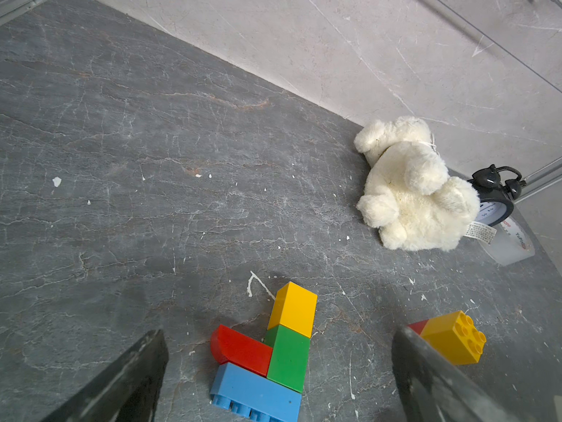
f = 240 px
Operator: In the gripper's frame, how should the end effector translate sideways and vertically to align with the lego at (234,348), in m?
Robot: left 0.034 meters; down 0.086 meters
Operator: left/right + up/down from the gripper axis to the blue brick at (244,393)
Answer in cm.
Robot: left 2.5 centimeters; down 10.2 centimeters
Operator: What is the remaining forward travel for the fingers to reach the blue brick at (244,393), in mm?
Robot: ~37 millimeters
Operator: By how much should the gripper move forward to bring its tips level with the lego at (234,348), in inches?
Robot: ~2.3 inches
